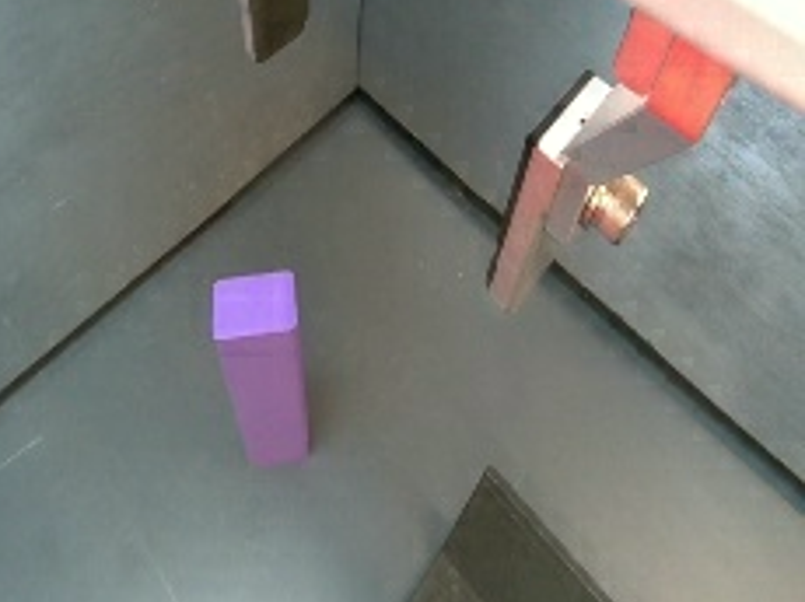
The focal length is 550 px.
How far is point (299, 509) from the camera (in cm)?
27.8
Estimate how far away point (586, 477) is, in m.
0.286
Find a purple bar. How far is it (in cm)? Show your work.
Pixel: (257, 316)
Opposite edges: (225, 373), (302, 365)
Size in pixels = √((302 - 225)² + (373 - 365)²) = 77 px
True size ≈ 3.1 cm
Distance from the camera = focal length × true size / size in pixels = 550 × 3.1 / 77 = 22.1 cm
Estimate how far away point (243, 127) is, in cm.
36.4
